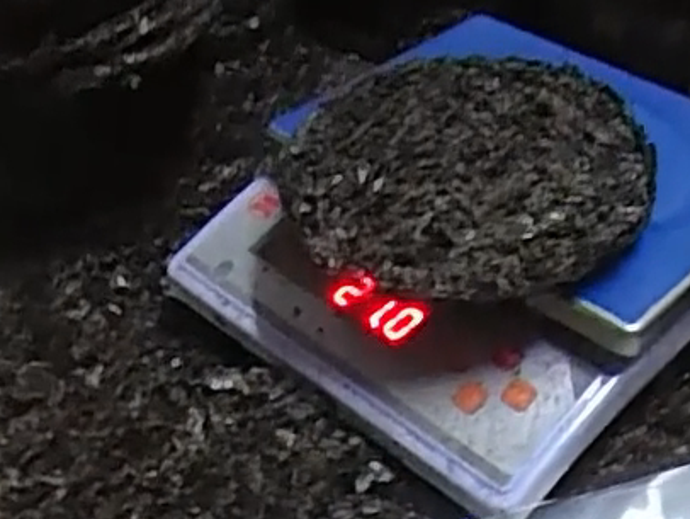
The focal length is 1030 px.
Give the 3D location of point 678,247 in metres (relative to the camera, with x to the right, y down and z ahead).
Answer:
(0.178, -0.006, 0.537)

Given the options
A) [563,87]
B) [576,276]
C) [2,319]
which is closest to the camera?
[576,276]

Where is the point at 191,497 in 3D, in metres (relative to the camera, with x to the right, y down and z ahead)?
(-0.079, 0.122, 0.532)

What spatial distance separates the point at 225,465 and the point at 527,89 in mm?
281

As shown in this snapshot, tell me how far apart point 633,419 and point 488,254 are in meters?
0.142

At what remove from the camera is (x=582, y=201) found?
21.15 inches

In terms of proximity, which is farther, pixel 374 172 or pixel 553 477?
pixel 374 172

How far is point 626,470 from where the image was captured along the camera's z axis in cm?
54.1

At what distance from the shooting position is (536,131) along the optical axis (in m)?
0.584

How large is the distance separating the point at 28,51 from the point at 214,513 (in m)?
0.293

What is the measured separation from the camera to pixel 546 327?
0.537 metres

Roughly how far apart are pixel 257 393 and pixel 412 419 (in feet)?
0.290

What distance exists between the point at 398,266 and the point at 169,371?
0.568 feet

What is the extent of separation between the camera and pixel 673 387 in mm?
595

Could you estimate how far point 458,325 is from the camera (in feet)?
1.846

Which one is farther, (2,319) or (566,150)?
(2,319)

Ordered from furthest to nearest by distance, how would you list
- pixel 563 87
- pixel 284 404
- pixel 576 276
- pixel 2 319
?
pixel 2 319, pixel 563 87, pixel 284 404, pixel 576 276

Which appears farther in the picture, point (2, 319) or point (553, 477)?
point (2, 319)

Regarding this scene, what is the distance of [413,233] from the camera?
1.759ft

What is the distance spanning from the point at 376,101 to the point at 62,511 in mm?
286

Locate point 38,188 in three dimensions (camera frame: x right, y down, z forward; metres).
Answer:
(-0.243, -0.056, 0.847)

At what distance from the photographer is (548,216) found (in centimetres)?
52.8

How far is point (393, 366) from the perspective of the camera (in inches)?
22.13
